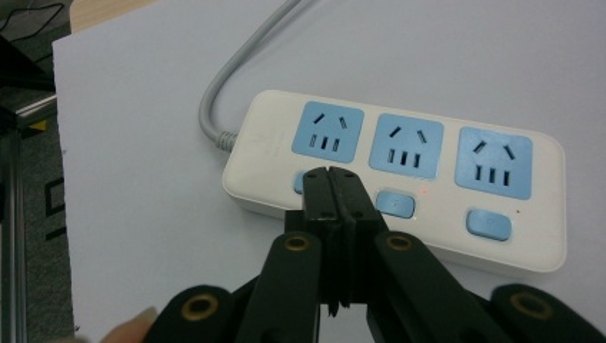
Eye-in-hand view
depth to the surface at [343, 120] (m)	0.173
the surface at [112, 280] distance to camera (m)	0.185
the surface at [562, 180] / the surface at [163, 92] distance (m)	0.256
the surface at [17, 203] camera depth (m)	1.035
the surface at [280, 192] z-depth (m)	0.162
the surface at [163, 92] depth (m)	0.238
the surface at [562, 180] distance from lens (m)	0.145
